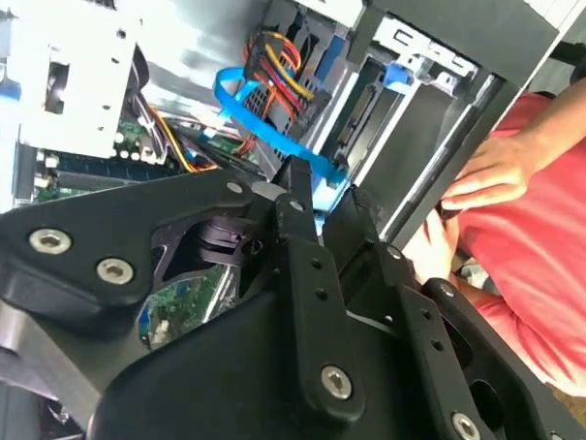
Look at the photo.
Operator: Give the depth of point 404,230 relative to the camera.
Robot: 29 centimetres.
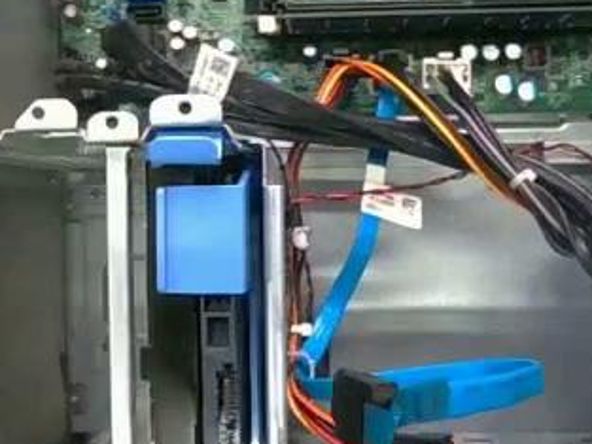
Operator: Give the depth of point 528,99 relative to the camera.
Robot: 31 centimetres.
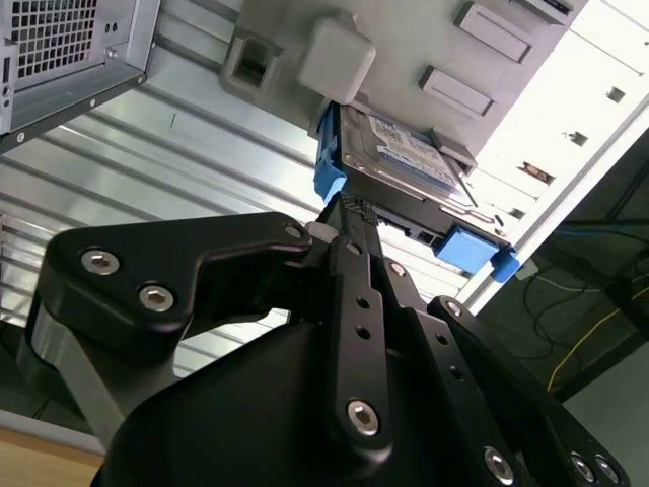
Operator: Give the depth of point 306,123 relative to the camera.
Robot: 33 centimetres.
